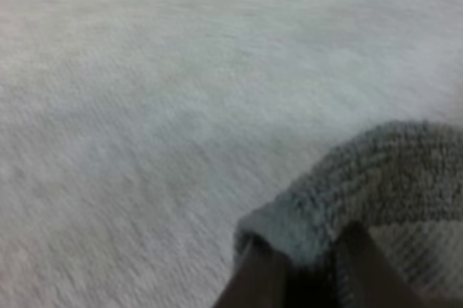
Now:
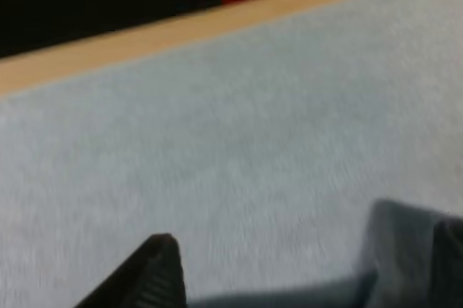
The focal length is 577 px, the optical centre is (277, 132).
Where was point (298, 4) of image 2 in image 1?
out of view
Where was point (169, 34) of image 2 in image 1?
out of view
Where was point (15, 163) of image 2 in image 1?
out of view
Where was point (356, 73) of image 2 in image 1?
out of view
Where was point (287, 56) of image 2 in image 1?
out of view
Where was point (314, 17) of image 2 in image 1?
out of view
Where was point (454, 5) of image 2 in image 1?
out of view
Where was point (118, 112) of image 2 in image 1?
out of view
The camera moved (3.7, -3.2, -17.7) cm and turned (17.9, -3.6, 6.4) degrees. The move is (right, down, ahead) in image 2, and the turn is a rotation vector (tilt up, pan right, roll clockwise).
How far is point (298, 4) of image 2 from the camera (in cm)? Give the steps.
Match in image 1: out of view, so can't triangulate
Estimated depth ≈ 51.2 cm
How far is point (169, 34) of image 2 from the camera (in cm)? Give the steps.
Match in image 1: out of view, so can't triangulate
Estimated depth ≈ 47.6 cm
